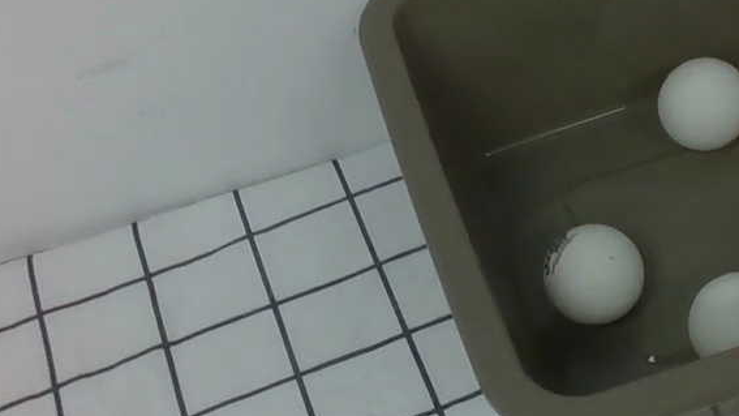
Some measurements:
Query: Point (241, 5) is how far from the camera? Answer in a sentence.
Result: It's about 0.487 m away.
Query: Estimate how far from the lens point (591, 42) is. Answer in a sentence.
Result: I'd say 0.511 m.
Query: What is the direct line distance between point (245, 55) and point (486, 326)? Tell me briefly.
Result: Around 0.188 m, point to point.
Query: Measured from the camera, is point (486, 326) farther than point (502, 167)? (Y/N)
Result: N.
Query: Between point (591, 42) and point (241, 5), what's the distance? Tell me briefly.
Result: Estimated: 0.150 m.
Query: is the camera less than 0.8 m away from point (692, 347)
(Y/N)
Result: Y.
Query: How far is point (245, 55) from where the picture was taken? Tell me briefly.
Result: 0.506 m.
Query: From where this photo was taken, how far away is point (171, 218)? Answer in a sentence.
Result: That's 0.555 m.
